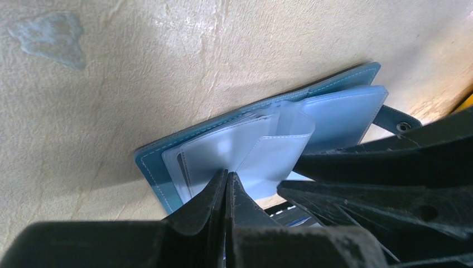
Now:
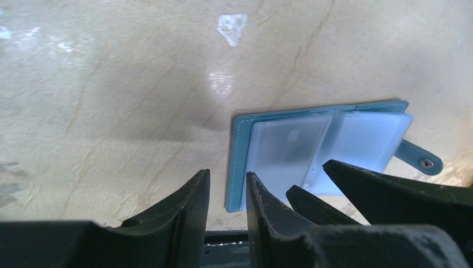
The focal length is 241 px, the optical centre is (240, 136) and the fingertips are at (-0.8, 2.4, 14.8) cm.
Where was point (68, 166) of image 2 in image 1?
out of view
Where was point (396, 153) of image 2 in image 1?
[374, 121]
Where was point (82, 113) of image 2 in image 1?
out of view
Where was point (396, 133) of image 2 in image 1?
[368, 107]
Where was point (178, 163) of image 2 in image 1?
[88, 216]
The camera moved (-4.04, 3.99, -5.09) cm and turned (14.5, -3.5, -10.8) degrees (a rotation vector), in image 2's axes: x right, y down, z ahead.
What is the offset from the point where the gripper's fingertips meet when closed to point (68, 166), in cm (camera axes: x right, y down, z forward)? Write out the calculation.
Match in image 1: out of view, so can't triangulate
Depth by eye ≈ 14.5 cm
Right of the camera ≈ -10.5 cm
Down from the camera ≈ 1.9 cm
From the fingertips = (right, down, depth) − fingertips = (-10.5, 1.9, 14.5) − (-0.8, 2.4, 14.8) = (-9.7, -0.5, -0.3) cm
Between the fingers? no
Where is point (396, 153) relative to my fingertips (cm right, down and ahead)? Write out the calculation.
Match in image 1: (374, 121)
Lens distortion: small
Corrected for the turn = (374, 121) rotated by (-14.5, 3.5, 10.8) degrees = (393, 212)
Disparity in y = 212 − 153 = 59 px
Pixels from centre = 212 − 136 = 76 px
Depth = (focal length × move down − pixels from centre × move ahead) / disparity = (241 × 3.99 − 76 × (-5.09)) / 59 = (961.59 − (-386.84)) / 59 = 1348.43 / 59 = 22.9 cm
Right of the camera ≈ 15.1 cm
Down from the camera ≈ 1.7 cm
From the fingertips = (right, down, depth) − fingertips = (15.1, 1.7, 22.9) − (-0.8, 2.4, 14.8) = (15.9, -0.7, 8.1) cm
Between the fingers? no
